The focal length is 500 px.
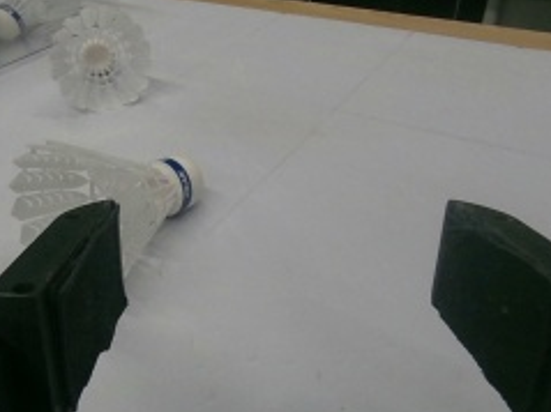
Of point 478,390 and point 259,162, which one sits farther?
point 259,162

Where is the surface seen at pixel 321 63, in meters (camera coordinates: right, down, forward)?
(0.032, -0.102, 0.365)

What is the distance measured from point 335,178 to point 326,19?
0.241 meters

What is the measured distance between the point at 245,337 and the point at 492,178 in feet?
0.500

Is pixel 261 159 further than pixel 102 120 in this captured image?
No

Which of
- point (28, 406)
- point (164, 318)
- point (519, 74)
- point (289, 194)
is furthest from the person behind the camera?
point (519, 74)

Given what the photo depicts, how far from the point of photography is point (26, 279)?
69 mm

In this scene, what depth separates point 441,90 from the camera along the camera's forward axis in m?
0.327

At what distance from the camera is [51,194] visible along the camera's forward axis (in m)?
0.180

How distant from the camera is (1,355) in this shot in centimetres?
6.5

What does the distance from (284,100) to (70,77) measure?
0.136 meters

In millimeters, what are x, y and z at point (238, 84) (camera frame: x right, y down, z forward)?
(-26, -83, 342)

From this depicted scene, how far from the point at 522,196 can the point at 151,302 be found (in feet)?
0.579

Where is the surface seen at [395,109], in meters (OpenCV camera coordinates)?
(0.071, -0.058, 0.308)

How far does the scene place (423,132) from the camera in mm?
288

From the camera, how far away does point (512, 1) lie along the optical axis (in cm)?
139.4

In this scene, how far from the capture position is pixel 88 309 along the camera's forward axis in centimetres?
8.0

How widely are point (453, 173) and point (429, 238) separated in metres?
0.053

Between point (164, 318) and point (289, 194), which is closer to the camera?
point (164, 318)

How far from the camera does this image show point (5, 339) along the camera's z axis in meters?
0.066

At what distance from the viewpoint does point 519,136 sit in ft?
0.939

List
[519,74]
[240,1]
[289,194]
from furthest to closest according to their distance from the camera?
[240,1]
[519,74]
[289,194]

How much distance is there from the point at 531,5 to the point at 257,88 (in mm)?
1330
